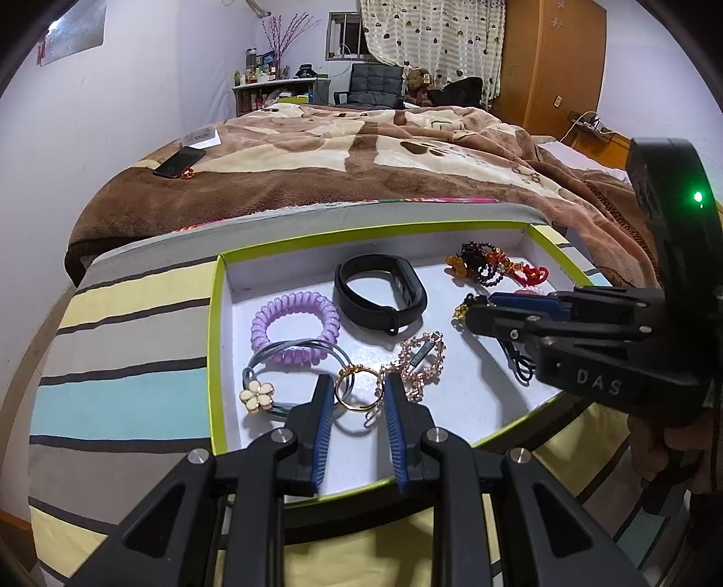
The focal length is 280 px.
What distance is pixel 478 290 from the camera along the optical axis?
200mm

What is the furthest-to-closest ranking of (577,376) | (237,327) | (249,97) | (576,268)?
1. (249,97)
2. (576,268)
3. (237,327)
4. (577,376)

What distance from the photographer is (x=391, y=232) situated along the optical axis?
7.79 inches

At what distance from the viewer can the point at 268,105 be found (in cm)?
177.8

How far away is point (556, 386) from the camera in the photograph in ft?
0.290

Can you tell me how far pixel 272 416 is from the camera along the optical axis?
127 mm

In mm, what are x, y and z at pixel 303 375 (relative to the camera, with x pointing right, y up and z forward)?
(-29, -34, 144)

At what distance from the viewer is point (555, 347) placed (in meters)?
0.089

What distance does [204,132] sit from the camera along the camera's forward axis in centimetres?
61.5

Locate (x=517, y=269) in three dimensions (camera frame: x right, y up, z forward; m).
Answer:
(0.138, 0.035, 0.210)

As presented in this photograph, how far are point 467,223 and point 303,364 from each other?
0.173 meters

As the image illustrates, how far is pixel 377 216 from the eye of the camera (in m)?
0.260

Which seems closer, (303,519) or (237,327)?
(303,519)

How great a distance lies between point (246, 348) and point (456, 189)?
529 millimetres

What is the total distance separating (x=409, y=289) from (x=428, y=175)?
0.474 metres

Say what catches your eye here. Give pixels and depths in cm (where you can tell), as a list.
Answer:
- cream flower (257, 395): 12.0 cm
- black band (380, 300)
- brown blanket (362, 163): 56.9 cm
- shallow white tray (216, 361): 11.8 cm
- gold ring (356, 391)
- purple coil tie (293, 332)

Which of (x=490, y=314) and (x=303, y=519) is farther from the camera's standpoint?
(x=490, y=314)

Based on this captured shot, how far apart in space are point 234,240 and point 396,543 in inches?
9.84
